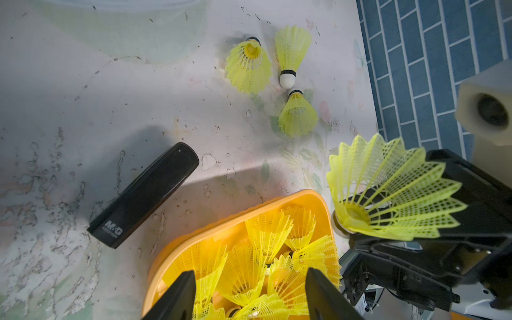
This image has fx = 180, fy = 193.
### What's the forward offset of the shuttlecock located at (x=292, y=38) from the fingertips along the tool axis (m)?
Around 0.287 m to go.

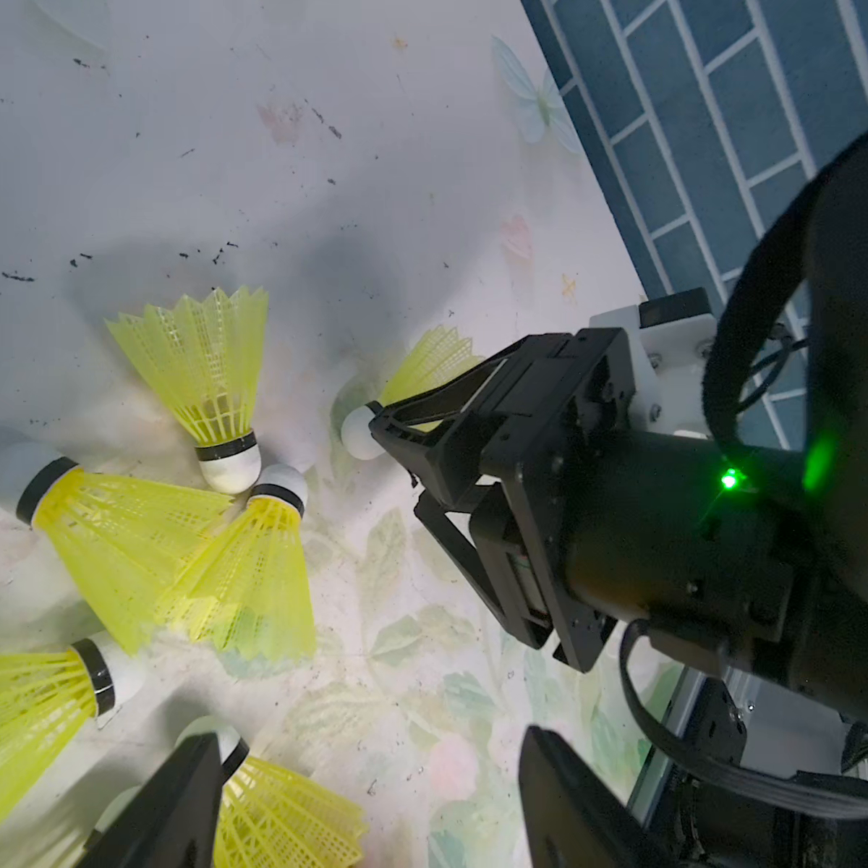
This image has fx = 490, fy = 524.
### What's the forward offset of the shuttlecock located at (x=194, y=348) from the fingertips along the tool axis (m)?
Around 0.120 m to go.

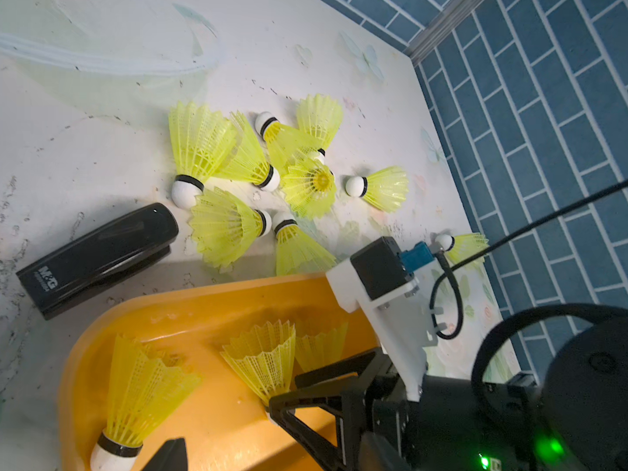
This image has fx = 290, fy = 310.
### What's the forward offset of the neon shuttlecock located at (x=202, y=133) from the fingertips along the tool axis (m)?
Around 0.217 m to go.

